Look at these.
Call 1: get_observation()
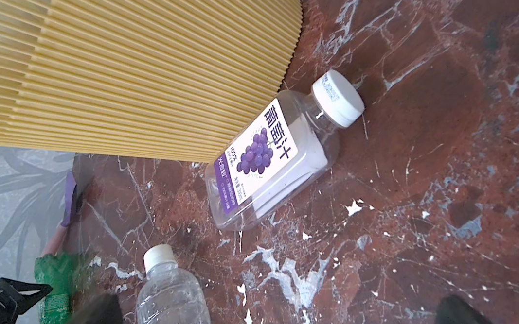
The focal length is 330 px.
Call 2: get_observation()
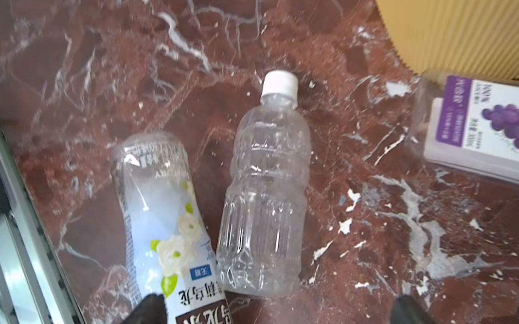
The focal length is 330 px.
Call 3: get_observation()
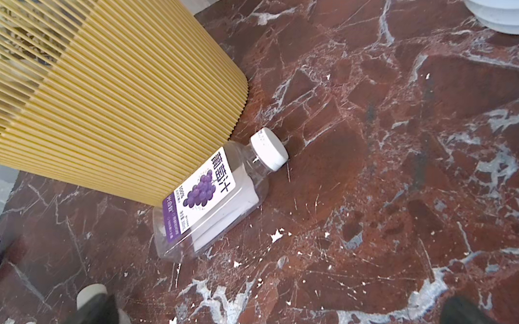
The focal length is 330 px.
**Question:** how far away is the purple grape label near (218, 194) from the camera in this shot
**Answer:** 32.6 centimeters

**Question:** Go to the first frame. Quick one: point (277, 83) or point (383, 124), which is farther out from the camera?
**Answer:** point (277, 83)

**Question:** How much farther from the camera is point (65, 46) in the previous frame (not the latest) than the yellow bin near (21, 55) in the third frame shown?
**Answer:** 19.3 centimeters

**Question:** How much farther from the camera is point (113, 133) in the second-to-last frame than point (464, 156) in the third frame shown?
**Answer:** 12.1 centimeters

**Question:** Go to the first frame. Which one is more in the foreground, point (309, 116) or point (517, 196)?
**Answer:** point (517, 196)

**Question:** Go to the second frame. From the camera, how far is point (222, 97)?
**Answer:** 33.8 centimeters

